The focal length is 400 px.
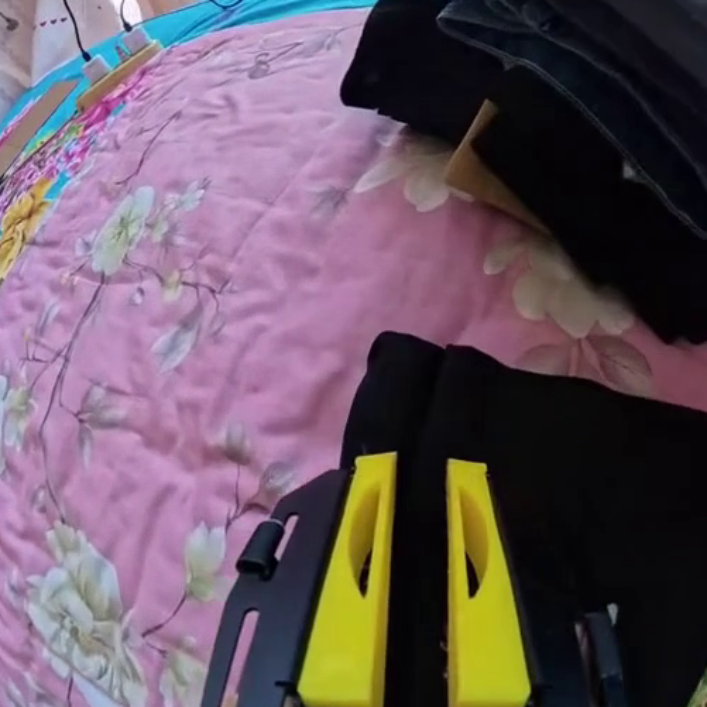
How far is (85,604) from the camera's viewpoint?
0.278 m

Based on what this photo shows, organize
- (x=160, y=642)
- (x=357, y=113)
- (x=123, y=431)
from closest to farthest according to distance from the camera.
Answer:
1. (x=160, y=642)
2. (x=123, y=431)
3. (x=357, y=113)

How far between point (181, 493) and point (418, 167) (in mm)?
315

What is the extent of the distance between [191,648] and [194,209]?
38.4 cm

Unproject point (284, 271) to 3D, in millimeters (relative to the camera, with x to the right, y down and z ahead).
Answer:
(-54, -65, 315)

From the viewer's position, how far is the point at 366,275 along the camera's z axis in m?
0.288

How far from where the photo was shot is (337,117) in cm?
37.8

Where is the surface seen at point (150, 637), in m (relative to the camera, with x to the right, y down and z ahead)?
(-0.176, 0.210, 0.244)

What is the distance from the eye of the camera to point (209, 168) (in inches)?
15.71

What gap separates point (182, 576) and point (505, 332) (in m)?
0.285

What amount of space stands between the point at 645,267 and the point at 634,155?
0.231 feet

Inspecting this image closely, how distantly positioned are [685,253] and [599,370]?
9.3cm

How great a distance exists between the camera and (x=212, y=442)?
28.0 centimetres

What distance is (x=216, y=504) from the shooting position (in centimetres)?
26.0

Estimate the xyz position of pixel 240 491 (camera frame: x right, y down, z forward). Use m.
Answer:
(-0.079, 0.090, 0.256)

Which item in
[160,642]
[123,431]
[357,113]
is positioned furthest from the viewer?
[357,113]

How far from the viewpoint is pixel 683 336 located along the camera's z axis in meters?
0.202

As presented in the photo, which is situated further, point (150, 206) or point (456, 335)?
point (150, 206)

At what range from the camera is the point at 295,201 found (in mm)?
343

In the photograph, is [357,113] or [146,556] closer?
[146,556]

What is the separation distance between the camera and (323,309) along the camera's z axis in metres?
0.288

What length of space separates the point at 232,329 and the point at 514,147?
232 millimetres

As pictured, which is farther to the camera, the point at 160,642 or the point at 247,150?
the point at 247,150
